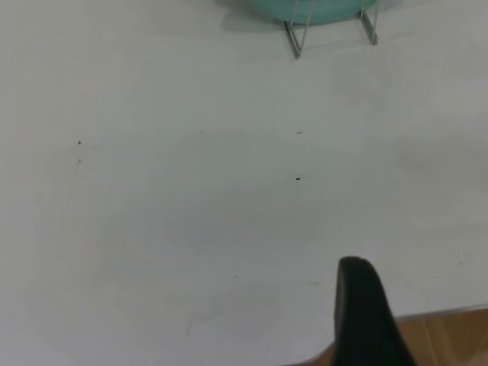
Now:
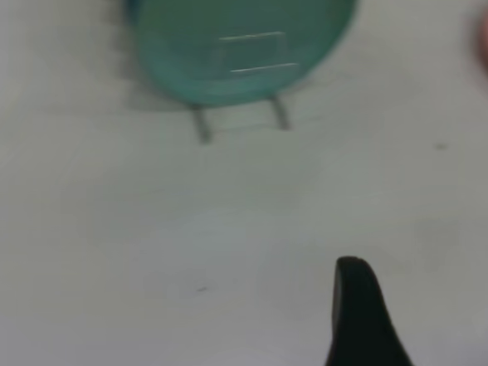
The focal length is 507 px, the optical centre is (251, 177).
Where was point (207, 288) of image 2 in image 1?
[297, 179]
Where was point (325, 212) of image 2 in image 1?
[411, 117]
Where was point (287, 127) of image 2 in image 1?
[374, 43]
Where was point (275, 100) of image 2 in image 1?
[362, 18]
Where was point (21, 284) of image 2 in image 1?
[139, 170]
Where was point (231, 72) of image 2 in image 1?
out of view
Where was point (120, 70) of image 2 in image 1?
[219, 0]
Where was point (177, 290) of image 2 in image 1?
[270, 180]
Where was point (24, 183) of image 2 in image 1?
[140, 92]
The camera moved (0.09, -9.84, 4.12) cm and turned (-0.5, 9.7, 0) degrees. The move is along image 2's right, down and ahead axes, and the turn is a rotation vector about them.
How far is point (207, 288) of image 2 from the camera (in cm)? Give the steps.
Match in image 1: (297, 179)
Lens distortion: small
Without the rotation = (297, 179) rotated by (0.5, -9.7, 0) degrees = (211, 175)
Disparity in y = 175 - 288 = -113 px
Pixels from centre = 175 - 177 = -2 px
Depth = (focal length * move down - pixels from centre * move ahead) / disparity = (507 * (-9.84) - (-2) * 4.12) / (-113) = (-4988.88 - (-8.24)) / (-113) = -4980.64 / (-113) = 44.1 cm
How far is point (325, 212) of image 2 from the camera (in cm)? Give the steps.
Match in image 1: (411, 117)
Lens distortion: small
Without the rotation = (411, 117) rotated by (0.5, -9.7, 0) degrees = (321, 115)
Disparity in y = 115 - 212 = -97 px
Pixels from centre = 115 - 177 = -62 px
Depth = (focal length * move down - pixels from centre * move ahead) / disparity = (507 * (-9.84) - (-62) * 4.12) / (-97) = (-4988.88 - (-255.44)) / (-97) = -4733.44 / (-97) = 48.8 cm
